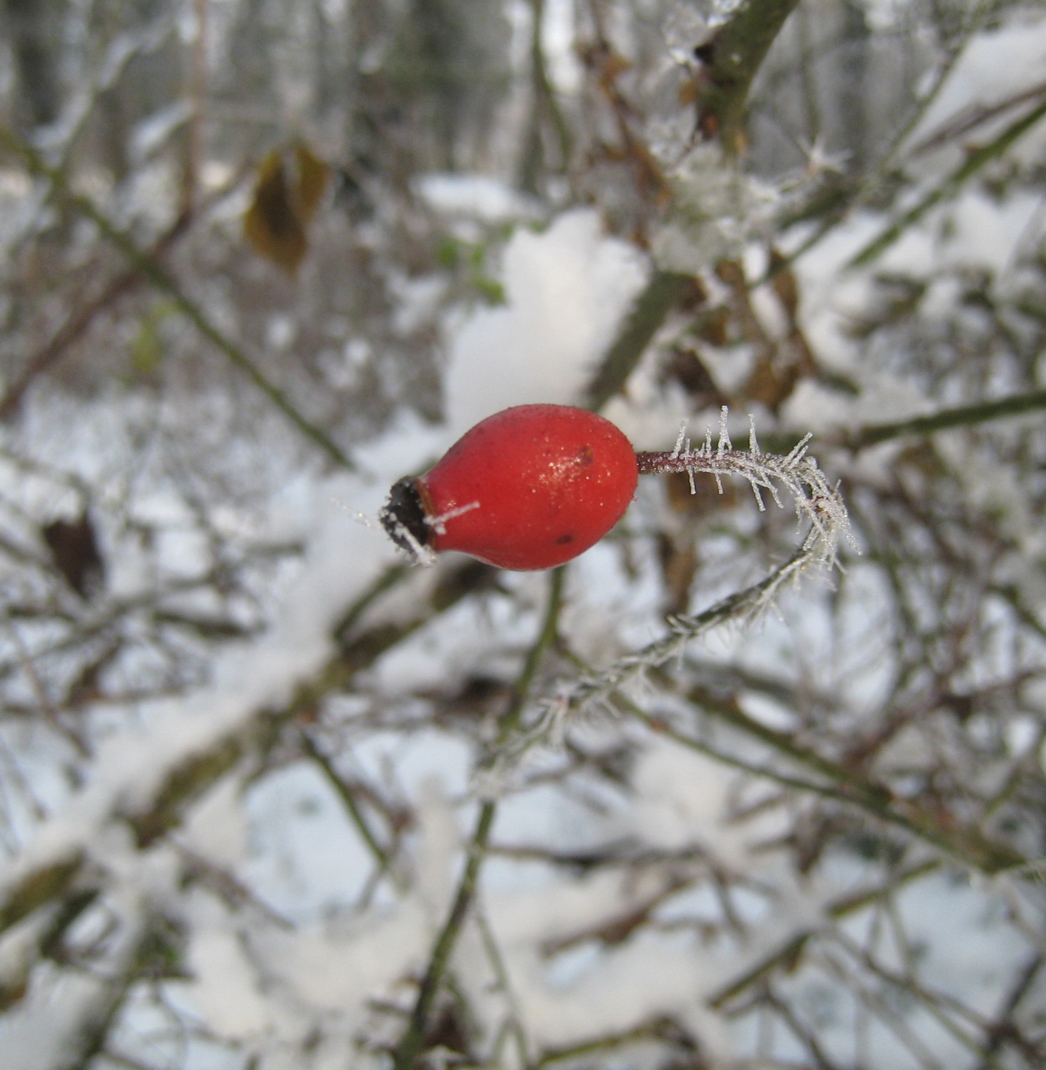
[request] Please compute the straight-line distance between the spot at pixel column 689, row 459 and the red rose hip at column 520, row 488.
[reply] 0.5 inches or so.
[request] please estimate depth for the dark dried calyx at column 405, row 515
[reply] Close to 3.4 inches.
[request] What depth would a depth sensor at the camera report for the red rose hip at column 520, row 488?
[reply] 3.2 inches, roughly.
